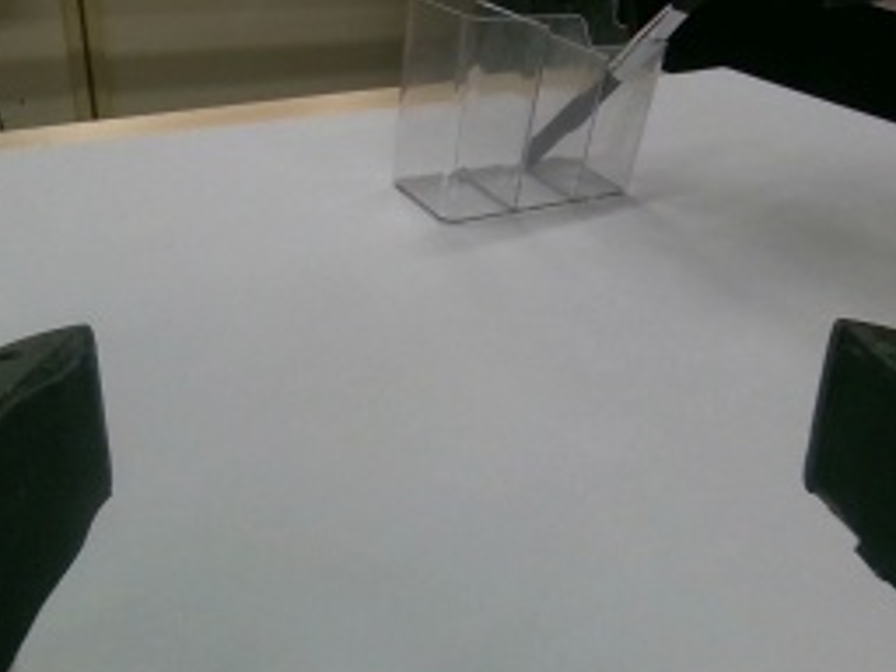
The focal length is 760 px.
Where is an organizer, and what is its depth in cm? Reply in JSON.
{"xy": [509, 54], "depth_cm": 34.4}
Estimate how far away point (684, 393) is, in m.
0.278
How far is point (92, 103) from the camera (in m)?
1.501
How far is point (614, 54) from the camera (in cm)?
37.2
